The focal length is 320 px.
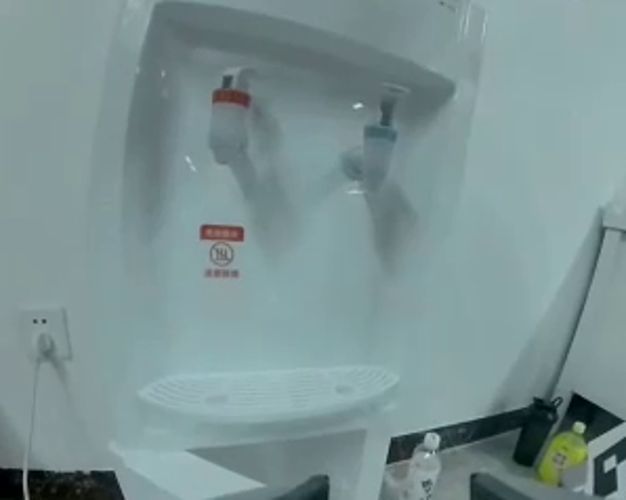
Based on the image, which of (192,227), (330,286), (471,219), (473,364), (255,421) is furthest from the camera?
(473,364)

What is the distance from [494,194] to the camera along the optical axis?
2.084 ft

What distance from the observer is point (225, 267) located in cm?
27.2

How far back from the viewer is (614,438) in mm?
104

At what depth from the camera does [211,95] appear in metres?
0.24

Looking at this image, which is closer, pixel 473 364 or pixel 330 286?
pixel 330 286

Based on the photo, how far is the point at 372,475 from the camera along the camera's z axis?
0.35 meters

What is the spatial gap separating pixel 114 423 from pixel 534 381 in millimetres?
1060

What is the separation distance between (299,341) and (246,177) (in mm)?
152

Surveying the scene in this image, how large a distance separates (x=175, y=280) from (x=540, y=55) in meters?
0.88

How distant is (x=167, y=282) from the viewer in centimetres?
26.1

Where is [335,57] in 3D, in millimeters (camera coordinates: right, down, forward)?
(11, -152, 243)

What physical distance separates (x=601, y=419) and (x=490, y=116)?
3.213 ft

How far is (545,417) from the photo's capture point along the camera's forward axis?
61.8 cm

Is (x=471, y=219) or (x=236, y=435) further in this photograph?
(x=471, y=219)

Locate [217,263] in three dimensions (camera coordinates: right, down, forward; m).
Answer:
(-0.079, 0.010, 0.270)

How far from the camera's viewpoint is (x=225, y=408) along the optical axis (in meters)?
0.23
